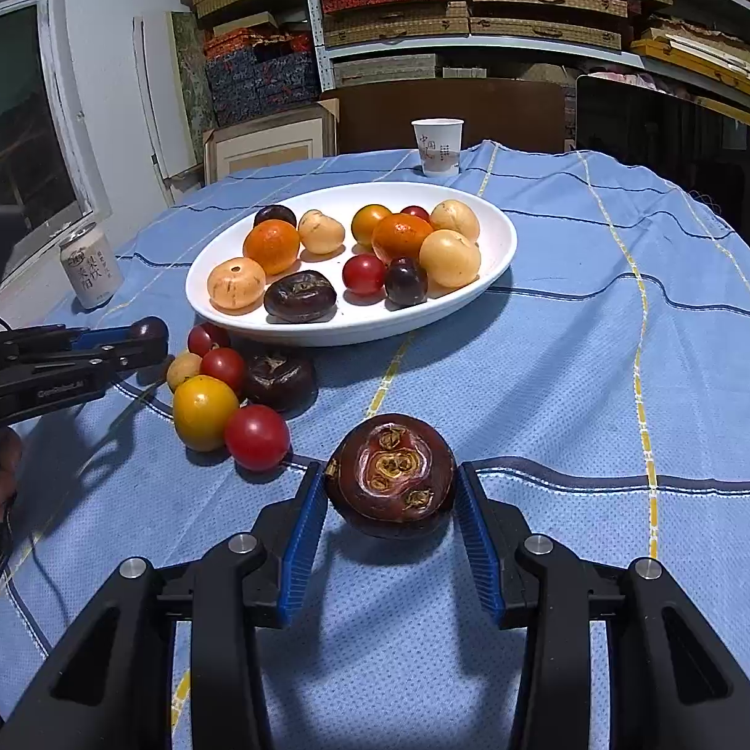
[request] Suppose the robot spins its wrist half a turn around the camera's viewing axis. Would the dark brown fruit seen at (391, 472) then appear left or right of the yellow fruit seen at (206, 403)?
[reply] left
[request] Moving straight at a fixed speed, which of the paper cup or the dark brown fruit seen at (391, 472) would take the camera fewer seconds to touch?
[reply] the dark brown fruit
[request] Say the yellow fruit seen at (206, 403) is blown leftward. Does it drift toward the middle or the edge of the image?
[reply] the edge
